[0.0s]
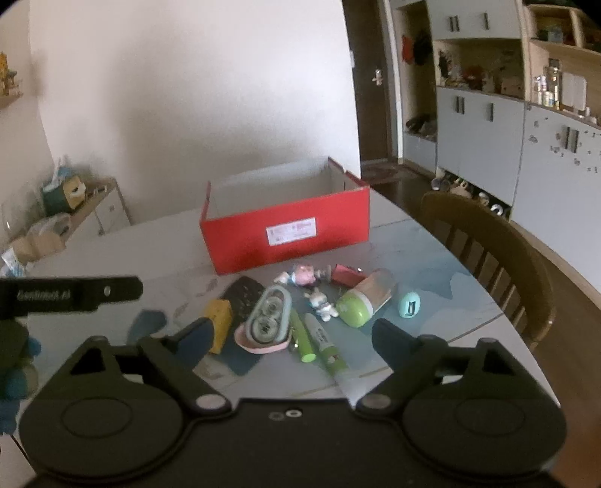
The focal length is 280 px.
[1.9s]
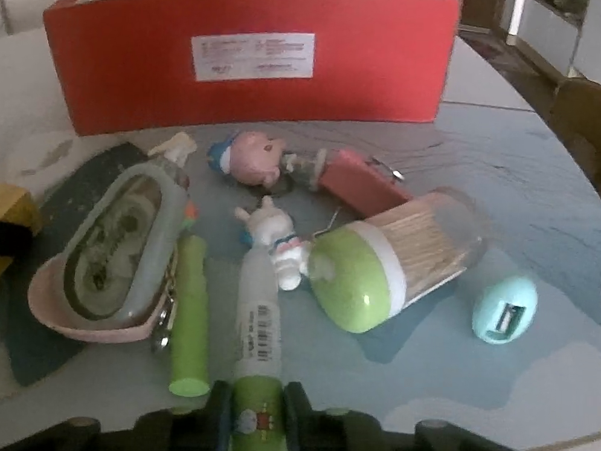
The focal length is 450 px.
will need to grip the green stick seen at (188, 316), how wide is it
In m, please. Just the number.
0.017
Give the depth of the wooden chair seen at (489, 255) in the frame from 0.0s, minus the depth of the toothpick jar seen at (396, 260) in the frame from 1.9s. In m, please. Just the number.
0.329
